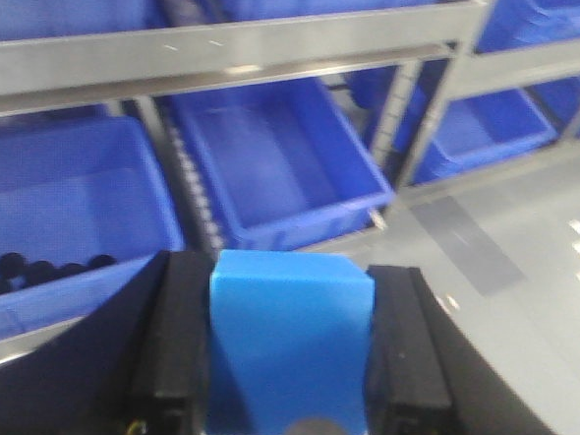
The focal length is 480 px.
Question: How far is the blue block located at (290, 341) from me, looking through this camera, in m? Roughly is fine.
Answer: 0.11 metres

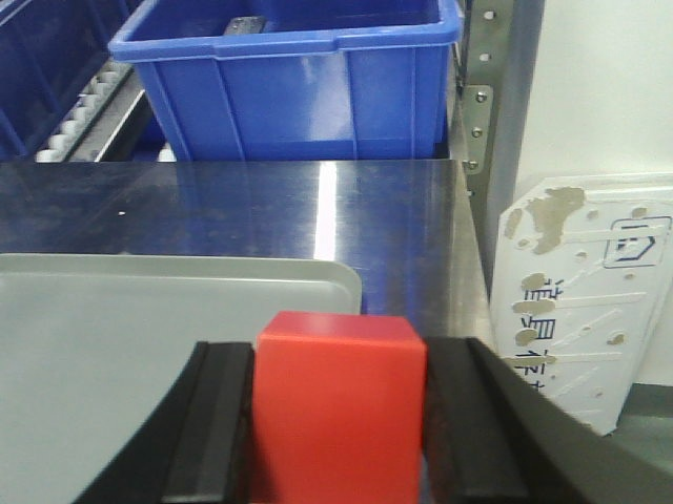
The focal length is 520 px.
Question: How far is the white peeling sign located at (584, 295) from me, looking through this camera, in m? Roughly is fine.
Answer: 0.93 metres

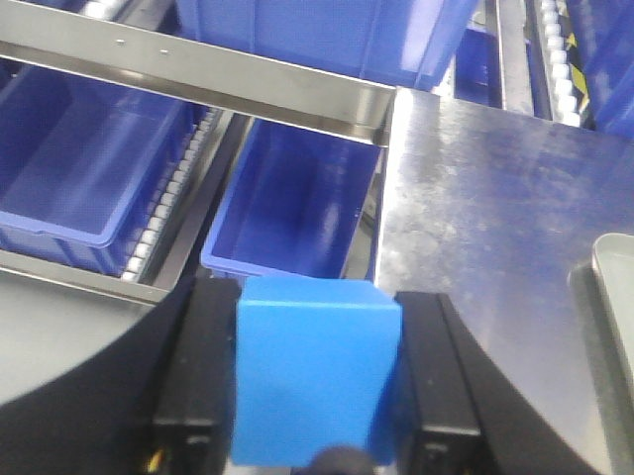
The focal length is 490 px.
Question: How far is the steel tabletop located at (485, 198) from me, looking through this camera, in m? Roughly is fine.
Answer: 0.43 metres

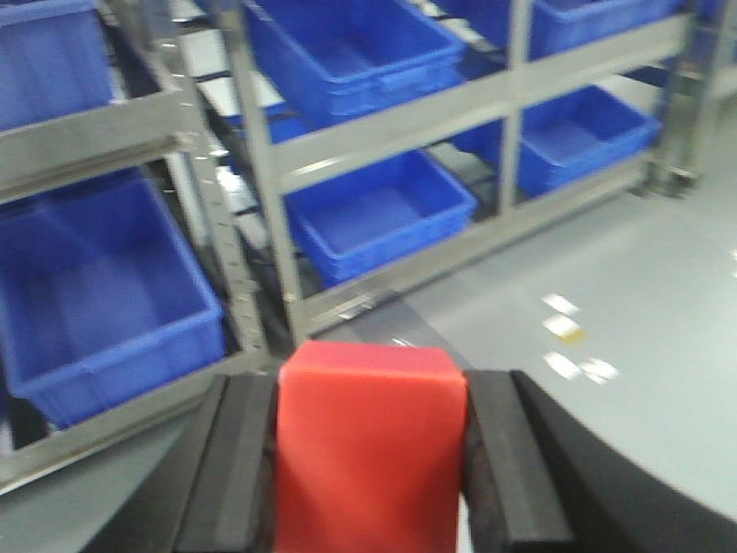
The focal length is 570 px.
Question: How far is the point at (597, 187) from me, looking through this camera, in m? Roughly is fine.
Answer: 1.69 metres

